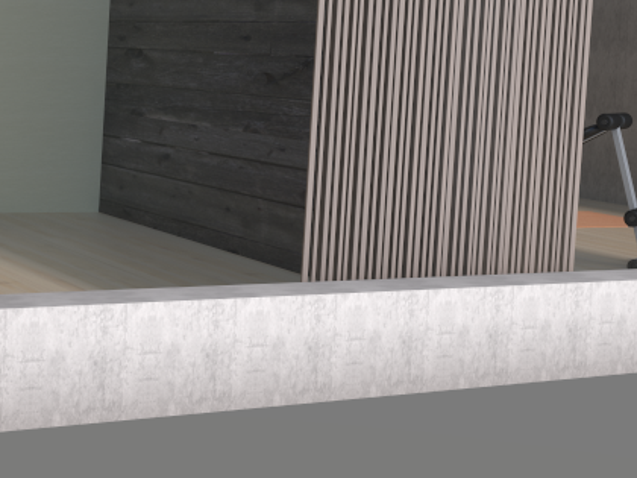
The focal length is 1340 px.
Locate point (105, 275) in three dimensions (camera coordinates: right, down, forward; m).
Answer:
(-0.87, 0.15, 5.46)

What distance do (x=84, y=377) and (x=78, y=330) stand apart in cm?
13

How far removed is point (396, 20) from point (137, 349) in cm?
133

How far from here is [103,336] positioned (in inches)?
137

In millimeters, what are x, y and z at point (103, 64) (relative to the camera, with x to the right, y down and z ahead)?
(-1198, -972, 7415)

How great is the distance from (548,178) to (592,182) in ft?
19.2

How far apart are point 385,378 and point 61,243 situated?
2.65 meters

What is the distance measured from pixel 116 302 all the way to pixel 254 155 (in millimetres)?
2706

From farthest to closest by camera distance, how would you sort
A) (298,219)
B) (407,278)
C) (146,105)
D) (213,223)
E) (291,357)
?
(146,105) > (213,223) > (298,219) > (407,278) > (291,357)

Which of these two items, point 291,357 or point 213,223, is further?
point 213,223

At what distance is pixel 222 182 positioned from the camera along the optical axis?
6.38 meters

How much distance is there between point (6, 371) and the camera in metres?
3.34

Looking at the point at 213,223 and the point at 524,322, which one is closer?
the point at 524,322

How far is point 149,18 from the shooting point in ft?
22.9

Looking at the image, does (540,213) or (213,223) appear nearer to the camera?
(540,213)

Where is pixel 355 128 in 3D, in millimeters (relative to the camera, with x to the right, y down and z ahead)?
(112, -336, 4090)

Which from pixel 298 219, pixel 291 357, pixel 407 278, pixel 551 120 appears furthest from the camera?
pixel 298 219

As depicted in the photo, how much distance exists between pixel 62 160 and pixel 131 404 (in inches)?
158

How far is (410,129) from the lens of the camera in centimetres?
421

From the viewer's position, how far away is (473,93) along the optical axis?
4330 mm

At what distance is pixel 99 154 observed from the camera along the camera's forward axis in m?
7.48

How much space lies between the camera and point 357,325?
3.94 metres

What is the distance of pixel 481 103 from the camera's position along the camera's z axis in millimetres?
4349
